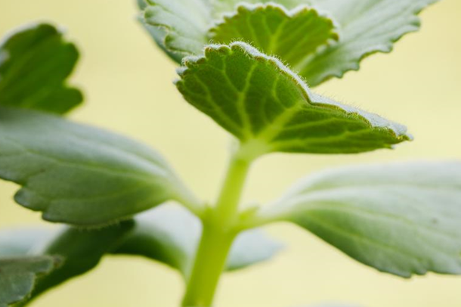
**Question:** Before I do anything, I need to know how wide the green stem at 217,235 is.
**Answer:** Something like 5 mm.

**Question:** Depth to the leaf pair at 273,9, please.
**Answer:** Looks like 178 mm.

